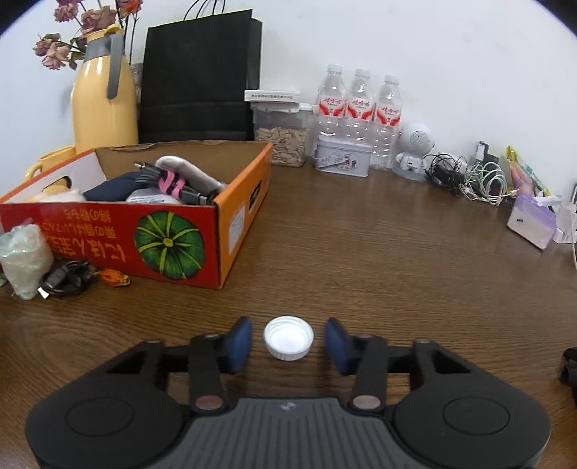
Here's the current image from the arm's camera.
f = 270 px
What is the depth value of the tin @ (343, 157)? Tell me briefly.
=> Depth: 471 millimetres.
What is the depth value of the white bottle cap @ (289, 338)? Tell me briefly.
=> Depth: 149 millimetres.
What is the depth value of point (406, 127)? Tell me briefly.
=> Depth: 497 millimetres.
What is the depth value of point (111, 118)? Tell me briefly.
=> Depth: 354 millimetres.
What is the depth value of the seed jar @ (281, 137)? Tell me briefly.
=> Depth: 465 millimetres.
